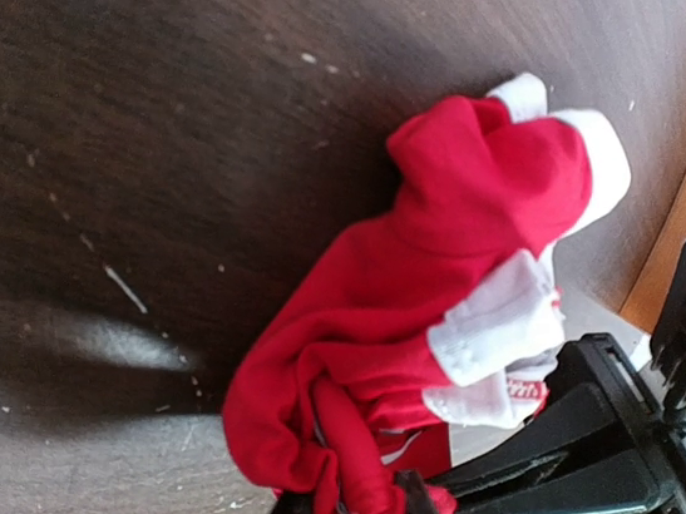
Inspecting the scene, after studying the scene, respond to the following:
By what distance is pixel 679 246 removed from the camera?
275 mm

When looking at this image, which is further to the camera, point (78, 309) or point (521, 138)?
point (521, 138)

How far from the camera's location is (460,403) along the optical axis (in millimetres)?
89

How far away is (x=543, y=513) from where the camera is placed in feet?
0.32

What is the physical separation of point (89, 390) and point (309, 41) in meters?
0.08

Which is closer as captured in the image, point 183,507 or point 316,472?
point 316,472

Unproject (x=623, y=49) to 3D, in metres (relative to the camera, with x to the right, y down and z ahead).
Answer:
(0.111, -0.084, 0.128)

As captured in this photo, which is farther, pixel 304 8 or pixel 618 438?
pixel 618 438

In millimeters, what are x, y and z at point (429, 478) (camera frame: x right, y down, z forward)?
(26, 67, 114)

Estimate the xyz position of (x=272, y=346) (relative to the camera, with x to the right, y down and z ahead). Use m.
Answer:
(-0.014, 0.018, 0.084)

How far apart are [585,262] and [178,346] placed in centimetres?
19.4

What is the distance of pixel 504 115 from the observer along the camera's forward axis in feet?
0.30

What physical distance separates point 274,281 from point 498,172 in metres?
0.05

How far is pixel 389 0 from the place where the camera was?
0.230 ft

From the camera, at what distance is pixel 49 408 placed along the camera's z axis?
0.07m

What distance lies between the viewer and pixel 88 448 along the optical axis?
2.96 inches

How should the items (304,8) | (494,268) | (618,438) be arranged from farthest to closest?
(618,438), (494,268), (304,8)

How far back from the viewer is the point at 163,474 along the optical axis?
3.61 inches

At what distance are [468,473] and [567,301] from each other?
127mm

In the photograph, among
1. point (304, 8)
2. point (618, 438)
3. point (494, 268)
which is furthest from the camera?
point (618, 438)

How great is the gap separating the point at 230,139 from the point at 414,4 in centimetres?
4.6

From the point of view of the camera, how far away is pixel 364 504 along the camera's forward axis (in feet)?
0.23

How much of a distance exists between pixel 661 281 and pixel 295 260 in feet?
1.12
